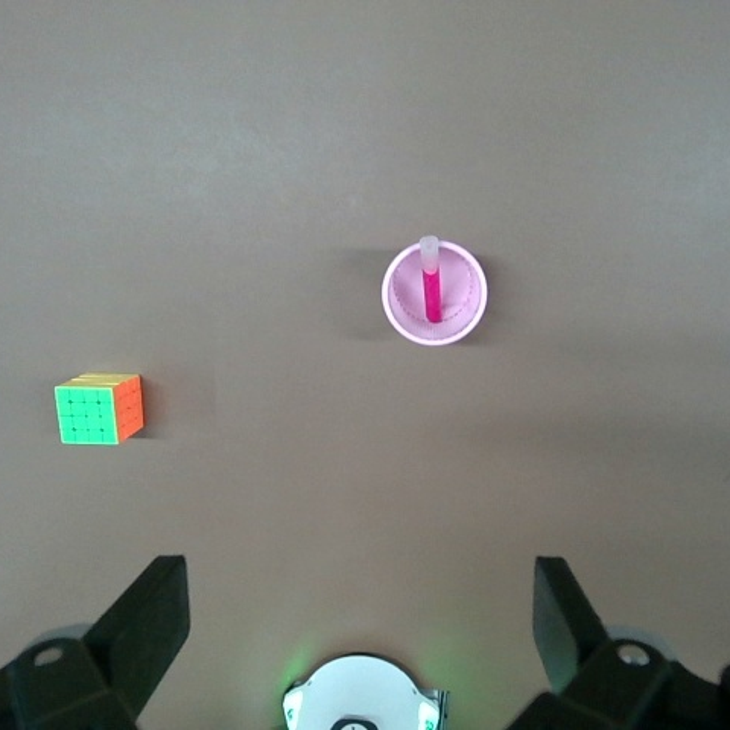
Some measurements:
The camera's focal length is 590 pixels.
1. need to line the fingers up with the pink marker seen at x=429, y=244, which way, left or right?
right
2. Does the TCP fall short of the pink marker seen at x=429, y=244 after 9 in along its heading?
Yes
